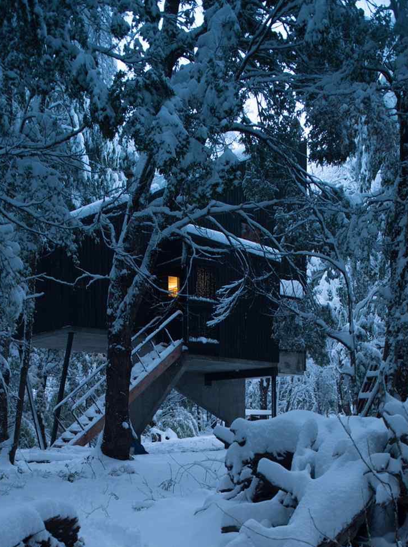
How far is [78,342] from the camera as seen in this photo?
21591 millimetres

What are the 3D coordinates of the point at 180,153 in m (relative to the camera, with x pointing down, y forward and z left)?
(-1.77, 8.41, 0.34)

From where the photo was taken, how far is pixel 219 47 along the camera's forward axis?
882 centimetres

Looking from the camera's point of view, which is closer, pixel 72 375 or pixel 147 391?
pixel 147 391

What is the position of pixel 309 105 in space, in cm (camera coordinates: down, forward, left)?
(-365, 1245, -230)

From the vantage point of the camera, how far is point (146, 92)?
26.9 ft

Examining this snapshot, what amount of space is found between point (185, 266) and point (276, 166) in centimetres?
632

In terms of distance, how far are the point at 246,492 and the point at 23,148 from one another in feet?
19.8

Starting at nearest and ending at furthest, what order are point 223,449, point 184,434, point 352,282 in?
point 223,449 < point 352,282 < point 184,434

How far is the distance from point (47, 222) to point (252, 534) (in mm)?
4620

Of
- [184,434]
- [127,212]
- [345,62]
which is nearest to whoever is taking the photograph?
[345,62]

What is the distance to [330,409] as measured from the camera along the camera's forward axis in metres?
45.9

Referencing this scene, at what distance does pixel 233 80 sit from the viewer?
381 inches

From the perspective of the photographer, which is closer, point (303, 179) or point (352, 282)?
point (303, 179)

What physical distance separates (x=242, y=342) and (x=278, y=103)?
33.1 ft

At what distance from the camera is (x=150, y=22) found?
861 cm

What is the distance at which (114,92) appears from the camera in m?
8.16

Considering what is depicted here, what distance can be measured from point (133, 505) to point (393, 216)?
7745mm

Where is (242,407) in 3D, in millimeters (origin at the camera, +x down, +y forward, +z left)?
(5954, 25403, -1702)

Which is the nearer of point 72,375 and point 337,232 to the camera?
point 337,232

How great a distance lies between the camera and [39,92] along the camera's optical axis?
848cm

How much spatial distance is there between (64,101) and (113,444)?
25.2ft

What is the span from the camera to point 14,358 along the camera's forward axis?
22.9 meters
